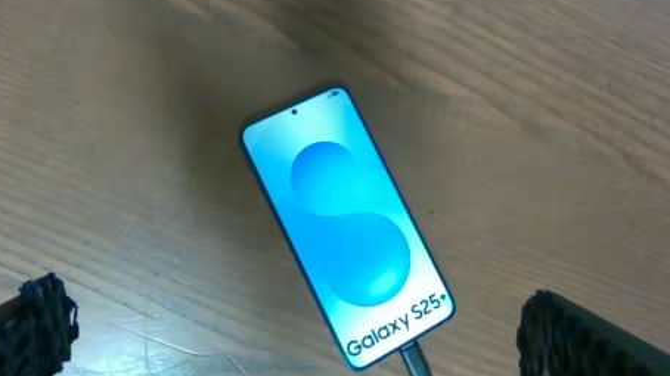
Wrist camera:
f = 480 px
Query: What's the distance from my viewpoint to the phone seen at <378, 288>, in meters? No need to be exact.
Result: Approximately 0.28 m.
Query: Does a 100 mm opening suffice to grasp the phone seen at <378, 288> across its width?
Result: Yep
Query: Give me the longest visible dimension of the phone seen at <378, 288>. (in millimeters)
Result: Roughly 156 mm.
